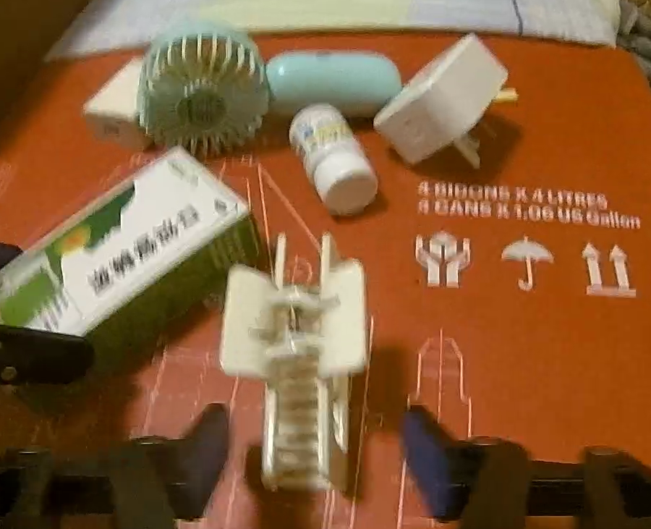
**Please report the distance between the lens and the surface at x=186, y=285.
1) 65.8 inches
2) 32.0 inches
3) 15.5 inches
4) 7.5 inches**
4

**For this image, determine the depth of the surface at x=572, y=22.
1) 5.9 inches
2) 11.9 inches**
2

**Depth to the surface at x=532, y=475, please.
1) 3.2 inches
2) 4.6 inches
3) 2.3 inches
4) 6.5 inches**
1

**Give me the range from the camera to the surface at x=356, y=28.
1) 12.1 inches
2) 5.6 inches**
1

